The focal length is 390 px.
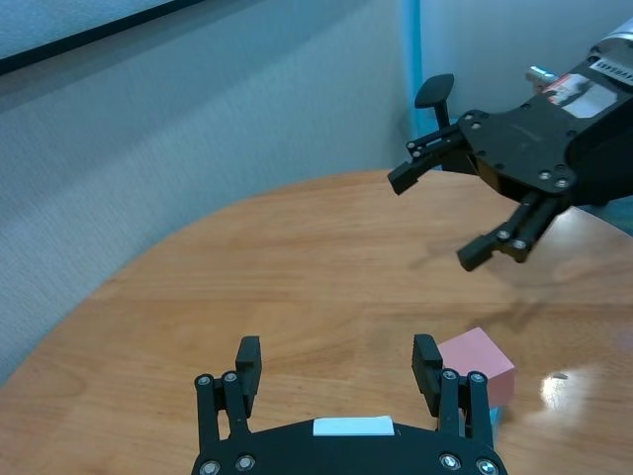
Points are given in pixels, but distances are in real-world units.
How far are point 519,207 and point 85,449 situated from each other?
0.35 metres

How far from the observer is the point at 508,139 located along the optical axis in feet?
0.80

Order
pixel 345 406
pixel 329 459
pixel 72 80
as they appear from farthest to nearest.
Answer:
1. pixel 72 80
2. pixel 345 406
3. pixel 329 459

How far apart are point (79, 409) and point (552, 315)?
1.274 ft

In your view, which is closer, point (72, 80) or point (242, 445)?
point (242, 445)

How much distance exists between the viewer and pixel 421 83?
1.27 m

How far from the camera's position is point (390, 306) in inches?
12.87

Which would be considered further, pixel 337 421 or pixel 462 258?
pixel 462 258

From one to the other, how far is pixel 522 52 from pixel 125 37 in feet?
3.58

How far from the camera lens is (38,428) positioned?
0.33 m

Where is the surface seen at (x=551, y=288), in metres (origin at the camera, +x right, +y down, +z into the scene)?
(0.184, 0.036, 0.296)

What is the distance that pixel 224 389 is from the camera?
139 millimetres

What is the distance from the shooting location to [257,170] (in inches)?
27.51

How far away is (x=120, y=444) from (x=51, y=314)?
221 mm

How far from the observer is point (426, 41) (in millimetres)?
1181

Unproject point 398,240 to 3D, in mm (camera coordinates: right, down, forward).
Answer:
(86, -1, 389)

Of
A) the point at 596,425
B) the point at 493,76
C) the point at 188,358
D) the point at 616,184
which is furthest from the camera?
the point at 493,76

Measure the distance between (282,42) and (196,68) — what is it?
0.22 m

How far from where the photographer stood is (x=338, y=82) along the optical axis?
88.7cm

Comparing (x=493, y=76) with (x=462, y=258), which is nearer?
(x=462, y=258)

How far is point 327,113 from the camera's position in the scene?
0.86 m

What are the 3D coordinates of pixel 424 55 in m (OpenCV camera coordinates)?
(0.353, -0.581, 1.208)

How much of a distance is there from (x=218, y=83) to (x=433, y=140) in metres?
0.43
